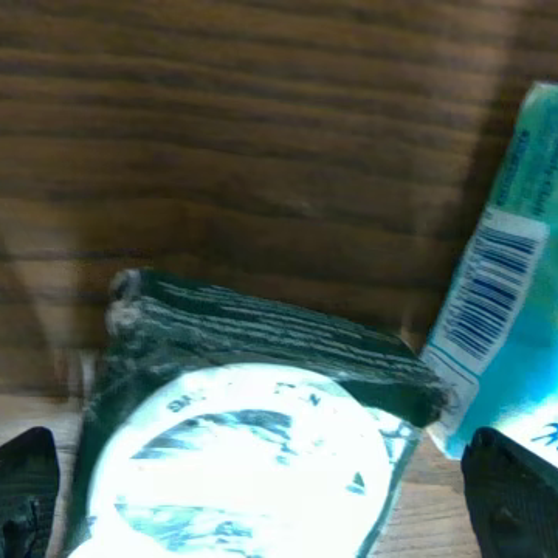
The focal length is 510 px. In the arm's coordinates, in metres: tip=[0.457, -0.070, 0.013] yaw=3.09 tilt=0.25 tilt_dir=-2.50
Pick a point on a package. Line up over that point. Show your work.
Package: pixel (264, 402)
Spot straight below the gripper: (251, 457)
Error right in the picture ≈ 0.001 m
Error up in the picture ≈ 0.015 m
Picture right, in the arm's axes = (cos(yaw), sin(yaw)) = (cos(3.09), sin(3.09)) = (-0.999, 0.052)
Picture up, in the arm's axes = (-sin(yaw), cos(yaw)) = (-0.052, -0.999)
Move = error right * picture right + error up * picture up = 0.001 * (-0.999, 0.052) + 0.015 * (-0.052, -0.999) = (-0.002, -0.015) m
New position = tip + move = (0.457, -0.070) + (-0.002, -0.015) = (0.455, -0.085) m
Distance to move = sqrt((-0.002)^2 + (-0.015)^2) = 0.015 m
Already lined up (within 0.02 m)? 0.015 < 0.02, so yes
